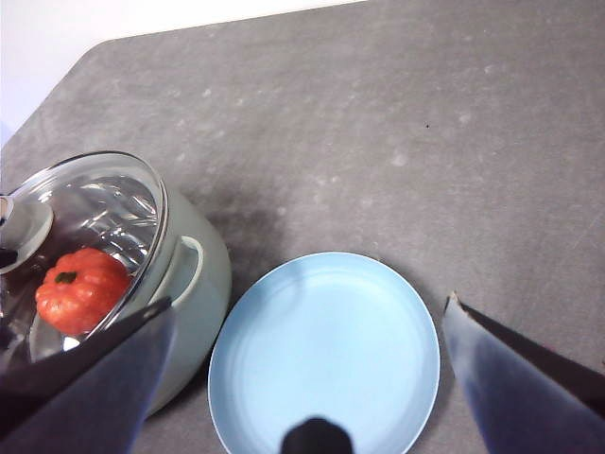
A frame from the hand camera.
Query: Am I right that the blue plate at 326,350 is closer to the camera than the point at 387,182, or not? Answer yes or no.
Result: Yes
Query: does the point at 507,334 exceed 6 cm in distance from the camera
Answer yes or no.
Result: Yes
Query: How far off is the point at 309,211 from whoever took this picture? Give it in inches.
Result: 18.9 in.
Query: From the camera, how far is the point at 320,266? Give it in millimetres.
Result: Roughly 415 mm.
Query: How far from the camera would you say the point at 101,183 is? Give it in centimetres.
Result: Somewhere near 43.2 cm.
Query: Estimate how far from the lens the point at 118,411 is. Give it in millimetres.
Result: Looks like 98 mm.
